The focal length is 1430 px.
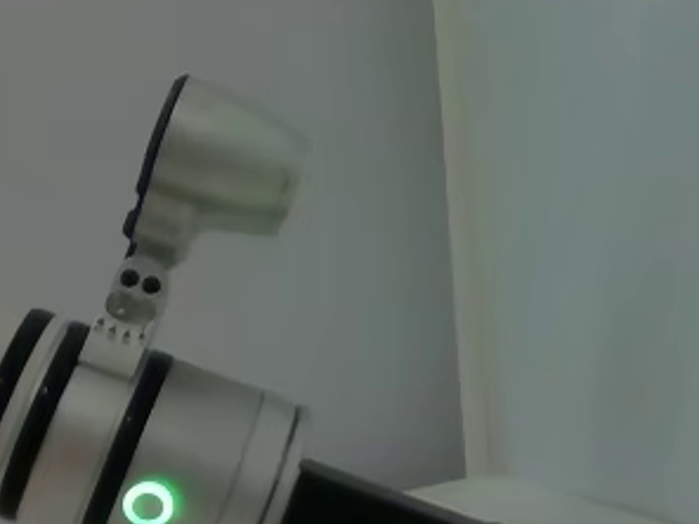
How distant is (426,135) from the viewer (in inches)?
37.60

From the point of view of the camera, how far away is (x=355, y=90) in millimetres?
926

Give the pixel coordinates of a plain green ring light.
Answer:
(149,508)

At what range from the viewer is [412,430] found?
96.5 centimetres

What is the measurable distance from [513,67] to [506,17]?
0.031 m

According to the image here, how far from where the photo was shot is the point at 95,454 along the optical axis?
37.8 centimetres

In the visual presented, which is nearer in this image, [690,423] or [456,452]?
[690,423]

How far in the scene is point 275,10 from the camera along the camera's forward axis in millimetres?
895

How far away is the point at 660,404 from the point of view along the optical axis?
80.2 centimetres

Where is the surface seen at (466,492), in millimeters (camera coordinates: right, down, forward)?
(76, 151, 933)

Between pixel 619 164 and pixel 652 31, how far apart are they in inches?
3.20

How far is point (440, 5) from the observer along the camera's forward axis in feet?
3.116

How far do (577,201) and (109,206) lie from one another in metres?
0.273

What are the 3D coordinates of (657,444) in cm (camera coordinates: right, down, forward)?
(17.7, 10.6, 80.9)

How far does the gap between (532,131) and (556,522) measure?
0.240m

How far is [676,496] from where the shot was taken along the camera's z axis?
0.801 m

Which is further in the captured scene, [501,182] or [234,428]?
[501,182]
